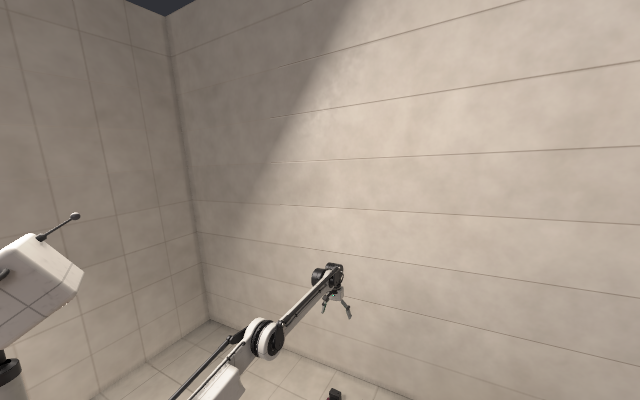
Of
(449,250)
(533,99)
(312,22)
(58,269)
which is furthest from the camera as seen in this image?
(312,22)

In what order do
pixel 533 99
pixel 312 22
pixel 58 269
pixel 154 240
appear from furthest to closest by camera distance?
pixel 154 240 > pixel 312 22 > pixel 533 99 > pixel 58 269

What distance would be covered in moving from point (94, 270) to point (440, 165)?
2.27 m

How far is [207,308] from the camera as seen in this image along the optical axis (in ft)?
8.37

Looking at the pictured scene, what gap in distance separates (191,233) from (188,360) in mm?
1020

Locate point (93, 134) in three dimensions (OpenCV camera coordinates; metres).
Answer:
(-1.504, -0.435, 1.736)

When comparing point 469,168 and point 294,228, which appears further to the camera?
point 294,228

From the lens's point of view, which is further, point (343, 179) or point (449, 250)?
point (343, 179)

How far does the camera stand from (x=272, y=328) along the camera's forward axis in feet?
2.77

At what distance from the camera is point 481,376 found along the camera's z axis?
4.592ft

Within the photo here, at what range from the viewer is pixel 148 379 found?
1903mm

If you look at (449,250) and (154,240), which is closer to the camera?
(449,250)

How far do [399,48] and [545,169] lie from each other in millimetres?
865

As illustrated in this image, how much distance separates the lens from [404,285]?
1.52 metres

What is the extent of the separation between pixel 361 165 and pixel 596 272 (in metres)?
1.13

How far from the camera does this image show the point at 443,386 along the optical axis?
151.5 cm

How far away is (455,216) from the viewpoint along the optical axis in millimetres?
1320

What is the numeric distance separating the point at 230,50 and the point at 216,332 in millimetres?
2339

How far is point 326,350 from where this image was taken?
190.7 centimetres

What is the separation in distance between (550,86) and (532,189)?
423 mm

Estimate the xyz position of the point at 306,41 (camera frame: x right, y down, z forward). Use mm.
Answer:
(-80, -936, 1544)

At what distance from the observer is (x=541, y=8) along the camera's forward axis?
1.03 m

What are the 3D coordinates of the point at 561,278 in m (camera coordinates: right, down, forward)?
(1.066, 0.347, 1.154)
